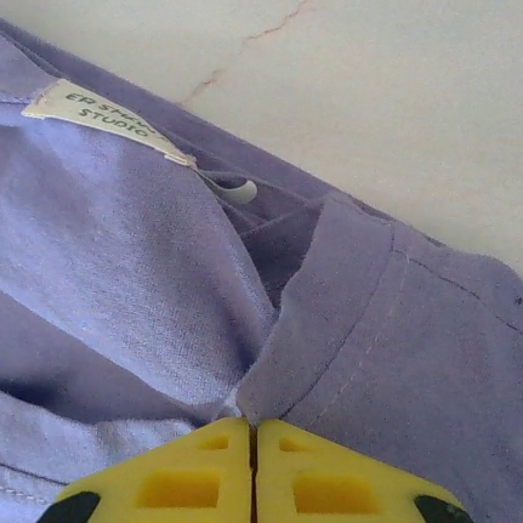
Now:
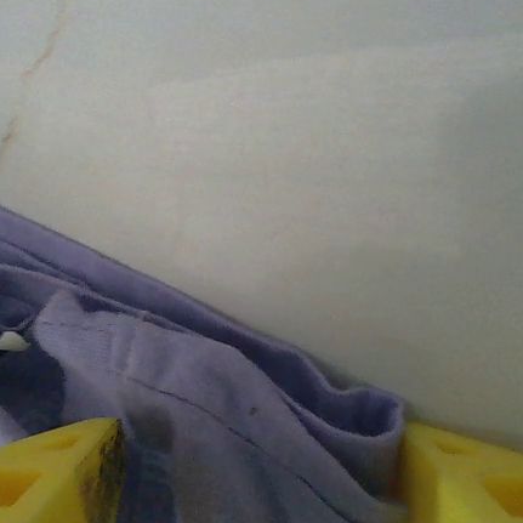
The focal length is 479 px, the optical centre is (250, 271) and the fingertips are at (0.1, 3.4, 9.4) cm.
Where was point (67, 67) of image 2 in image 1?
[293, 41]
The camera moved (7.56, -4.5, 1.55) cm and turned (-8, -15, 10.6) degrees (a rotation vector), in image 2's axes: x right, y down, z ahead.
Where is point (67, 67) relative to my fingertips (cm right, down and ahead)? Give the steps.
Same point in image 1: (293, 41)
Lens distortion: small
With the camera's turn undone = (293, 41) rotated by (8, 15, -10.6) degrees = (377, -80)
Shift in x = 377 - 67 = 310 px
Pixels from centre = 377 - 250 = 127 px
Depth = (focal length × move right - pixels from centre × move ahead) / shift = (479 × 7.56 - 127 × 1.55) / 310 = (3621.24 - 196.85) / 310 = 3424.39 / 310 = 11.0 cm
Right of the camera = (x - centre x) × depth / focal length = (67 - 250) × 11.0 / 479 = -4.2 cm
Down from the camera = (y - centre y) × depth / focal length = (67 - 271) × 11.0 / 479 = -4.7 cm
Offset = (right, down, depth) - fingertips = (-4.2, -4.7, 11.0) - (0.1, 3.4, 9.4) = (-4.3, -8.1, 1.6) cm
If I closed now, would that point be between the fingertips? no
